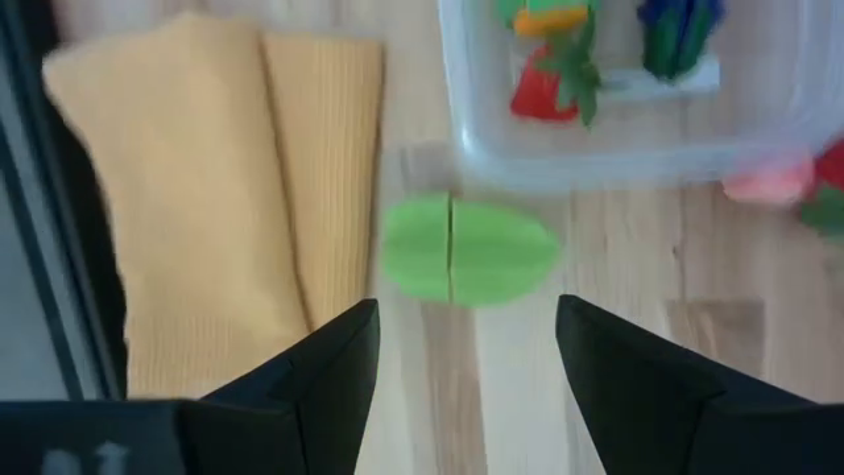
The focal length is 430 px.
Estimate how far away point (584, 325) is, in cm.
8.9
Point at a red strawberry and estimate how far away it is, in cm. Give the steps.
Pixel: (534, 99)
Edges: (510, 106), (560, 81)
Size in pixels = √((560 - 510)² + (106 - 81)²) = 56 px
True size ≈ 2.1 cm
Depth = focal length × true size / size in pixels = 430 × 2.1 / 56 = 16.1 cm
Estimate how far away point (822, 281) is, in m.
0.182
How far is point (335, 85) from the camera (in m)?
0.199
